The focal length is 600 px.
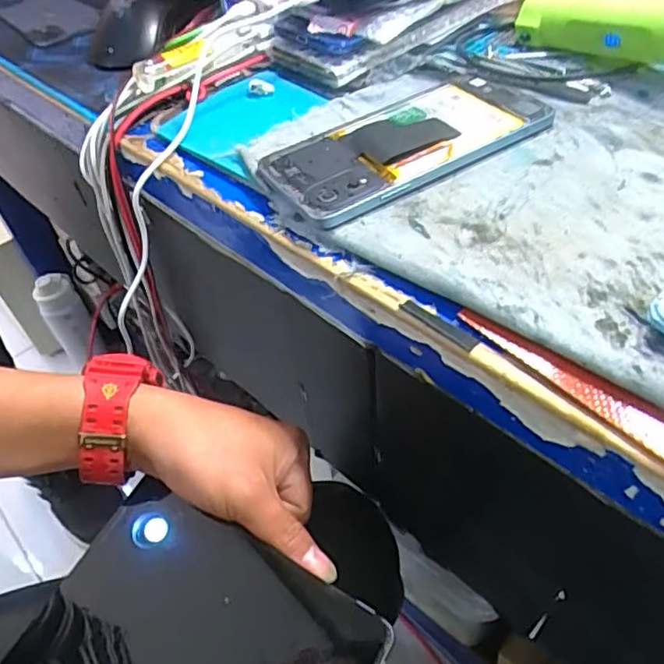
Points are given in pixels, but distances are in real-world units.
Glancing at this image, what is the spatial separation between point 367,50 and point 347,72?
2.1 centimetres

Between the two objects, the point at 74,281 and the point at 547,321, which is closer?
the point at 547,321

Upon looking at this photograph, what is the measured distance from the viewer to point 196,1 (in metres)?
0.512

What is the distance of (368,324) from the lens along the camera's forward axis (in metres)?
0.299

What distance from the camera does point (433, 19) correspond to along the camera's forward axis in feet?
1.429

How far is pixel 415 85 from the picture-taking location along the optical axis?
0.395 meters

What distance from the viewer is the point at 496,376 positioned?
24.5 centimetres

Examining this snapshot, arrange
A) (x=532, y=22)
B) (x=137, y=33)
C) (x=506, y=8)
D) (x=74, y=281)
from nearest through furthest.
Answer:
(x=532, y=22) → (x=506, y=8) → (x=137, y=33) → (x=74, y=281)

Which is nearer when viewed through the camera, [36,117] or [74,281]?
[36,117]

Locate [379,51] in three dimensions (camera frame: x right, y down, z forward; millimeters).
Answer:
(33, -196, 417)

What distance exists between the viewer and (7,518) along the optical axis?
125.4 cm

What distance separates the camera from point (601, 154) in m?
0.327

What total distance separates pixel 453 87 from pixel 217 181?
0.162m

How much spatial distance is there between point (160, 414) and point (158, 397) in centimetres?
1.4

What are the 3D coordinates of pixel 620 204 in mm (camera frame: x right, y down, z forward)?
(140, -62, 289)

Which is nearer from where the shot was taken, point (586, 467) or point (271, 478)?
point (586, 467)

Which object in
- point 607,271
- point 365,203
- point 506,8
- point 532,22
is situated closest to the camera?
point 607,271

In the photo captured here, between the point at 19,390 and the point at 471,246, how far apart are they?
0.807 ft

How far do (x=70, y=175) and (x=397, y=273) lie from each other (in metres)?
0.401

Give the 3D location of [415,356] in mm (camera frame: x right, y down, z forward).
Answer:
(39, 12, 279)

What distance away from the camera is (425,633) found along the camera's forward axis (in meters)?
0.903

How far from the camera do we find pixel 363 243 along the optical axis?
29.4 centimetres

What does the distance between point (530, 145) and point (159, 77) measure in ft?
0.883
